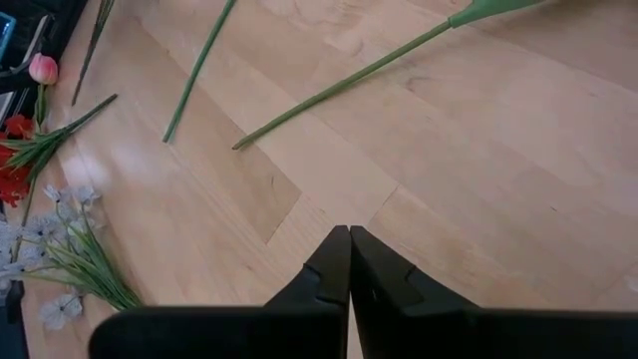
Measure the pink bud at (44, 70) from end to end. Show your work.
True span ≈ 4.4 cm
Endpoints: (40, 82), (49, 57)
Span in the image = √((49 - 40)² + (82 - 57)²) = 27 px
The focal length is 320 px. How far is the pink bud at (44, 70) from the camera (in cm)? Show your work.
Distance from the camera = focal length · true span / span in the image = 320 · 4.4 / 27 = 52.1 cm
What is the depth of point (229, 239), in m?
0.257
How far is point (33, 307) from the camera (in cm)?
43.6
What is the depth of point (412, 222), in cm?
18.3
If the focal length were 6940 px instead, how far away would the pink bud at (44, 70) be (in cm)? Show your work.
Distance from the camera = focal length · true span / span in the image = 6940 · 4.4 / 27 = 1131.0 cm
